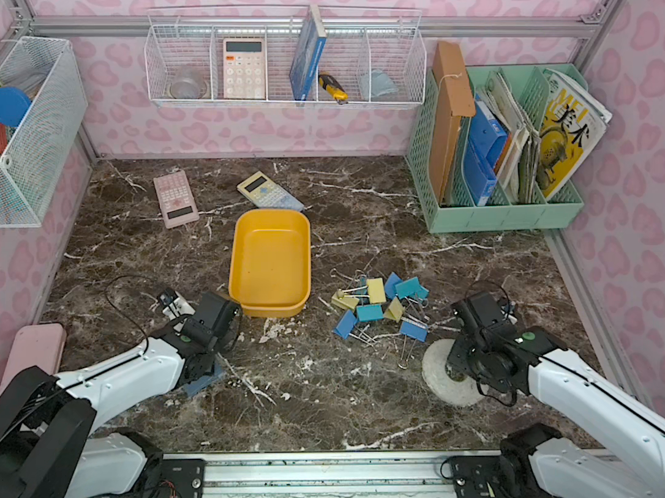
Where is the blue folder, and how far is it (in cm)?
(486, 139), 98.4 cm
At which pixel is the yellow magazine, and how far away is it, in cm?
(575, 120), 99.2 cm
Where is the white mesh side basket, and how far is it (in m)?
(51, 72), 0.837 m
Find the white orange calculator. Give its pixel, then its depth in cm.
(244, 72), 96.3 cm
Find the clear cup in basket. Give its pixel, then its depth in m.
(182, 89), 0.980 m
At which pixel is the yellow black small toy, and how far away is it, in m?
(327, 81), 0.980 m
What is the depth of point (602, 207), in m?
1.007
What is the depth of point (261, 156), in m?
1.254
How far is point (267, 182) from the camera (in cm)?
116.3
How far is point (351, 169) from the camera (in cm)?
120.5
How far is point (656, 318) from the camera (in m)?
0.866
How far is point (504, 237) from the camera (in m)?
1.063
